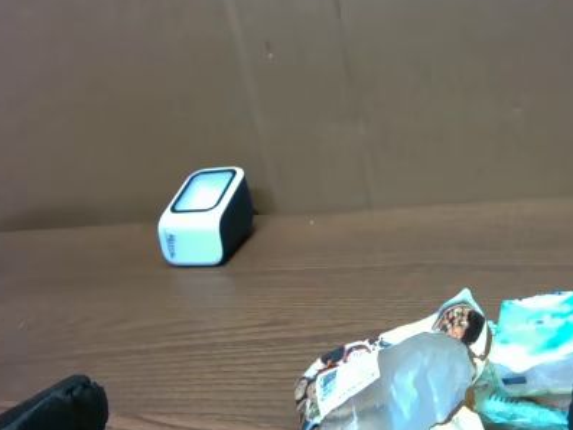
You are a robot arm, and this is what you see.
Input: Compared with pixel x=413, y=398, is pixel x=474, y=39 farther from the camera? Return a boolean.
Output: true
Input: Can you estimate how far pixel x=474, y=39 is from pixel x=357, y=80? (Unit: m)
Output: 0.145 m
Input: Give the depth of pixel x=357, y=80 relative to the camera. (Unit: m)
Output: 0.580 m
